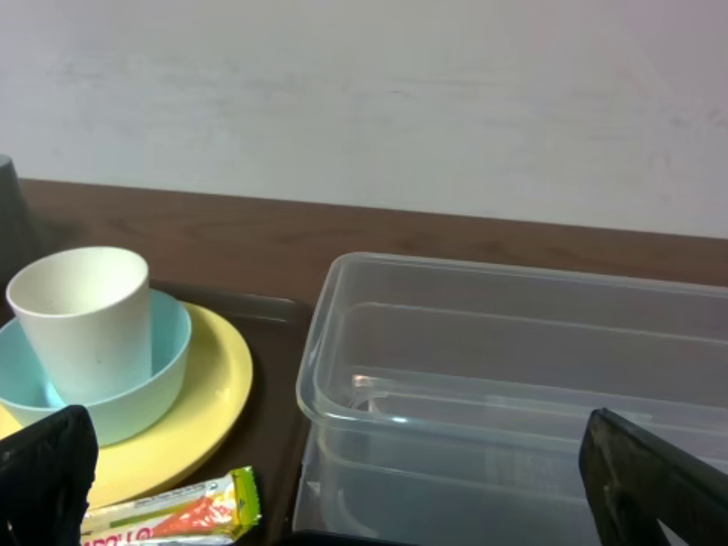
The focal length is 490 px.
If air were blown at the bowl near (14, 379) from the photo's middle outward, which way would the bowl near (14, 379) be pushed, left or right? left
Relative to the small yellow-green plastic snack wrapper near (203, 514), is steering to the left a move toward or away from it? toward
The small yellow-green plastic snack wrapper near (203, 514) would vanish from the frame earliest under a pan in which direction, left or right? right
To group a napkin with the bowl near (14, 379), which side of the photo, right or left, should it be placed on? left
